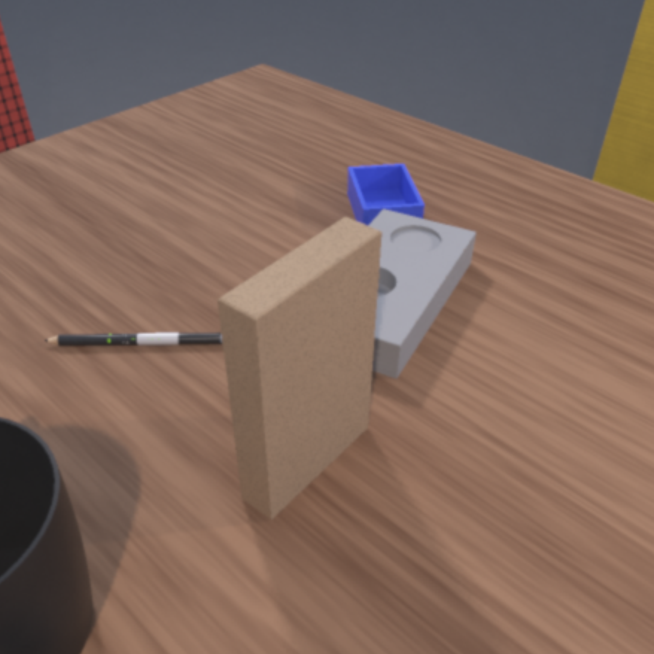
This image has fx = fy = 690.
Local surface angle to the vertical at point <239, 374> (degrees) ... 0
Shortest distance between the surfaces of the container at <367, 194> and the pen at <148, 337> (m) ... 0.15
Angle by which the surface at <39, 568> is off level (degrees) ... 89
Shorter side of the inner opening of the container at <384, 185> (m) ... 0.04
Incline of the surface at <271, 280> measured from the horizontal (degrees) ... 0
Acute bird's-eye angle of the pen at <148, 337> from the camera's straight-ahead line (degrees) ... 88
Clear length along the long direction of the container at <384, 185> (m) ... 0.06
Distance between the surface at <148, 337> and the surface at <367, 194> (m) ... 0.25
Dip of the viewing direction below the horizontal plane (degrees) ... 39
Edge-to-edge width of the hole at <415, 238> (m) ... 0.04
